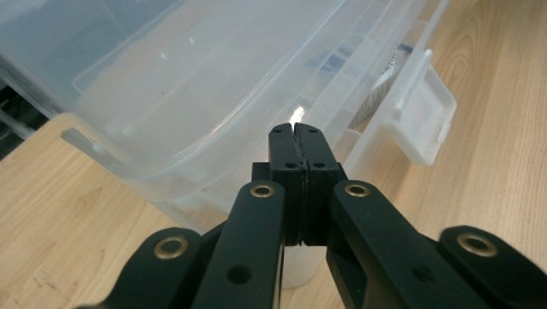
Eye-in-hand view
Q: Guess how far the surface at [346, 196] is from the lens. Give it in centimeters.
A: Estimated at 7.4 cm.
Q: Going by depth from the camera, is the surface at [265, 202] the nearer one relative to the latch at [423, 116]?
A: Yes
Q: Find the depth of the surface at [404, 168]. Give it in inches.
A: I'd say 10.1 in.
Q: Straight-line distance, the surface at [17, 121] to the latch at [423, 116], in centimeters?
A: The distance is about 187.3 cm.
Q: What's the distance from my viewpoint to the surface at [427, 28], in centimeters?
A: That's 21.8 cm.
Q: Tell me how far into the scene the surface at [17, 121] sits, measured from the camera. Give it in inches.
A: Its depth is about 55.8 in.
